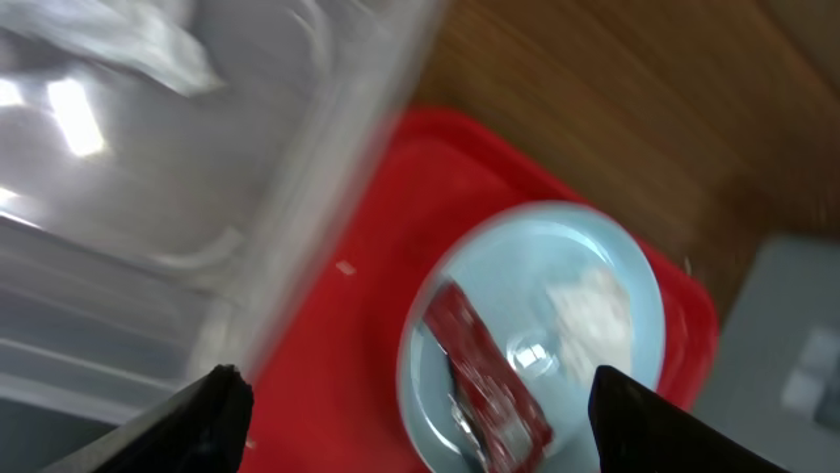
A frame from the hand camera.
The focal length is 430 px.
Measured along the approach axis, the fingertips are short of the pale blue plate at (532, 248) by 6.5 inches.
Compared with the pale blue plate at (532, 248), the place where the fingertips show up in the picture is lower.
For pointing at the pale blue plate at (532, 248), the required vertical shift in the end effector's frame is down.
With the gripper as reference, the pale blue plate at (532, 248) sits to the right.
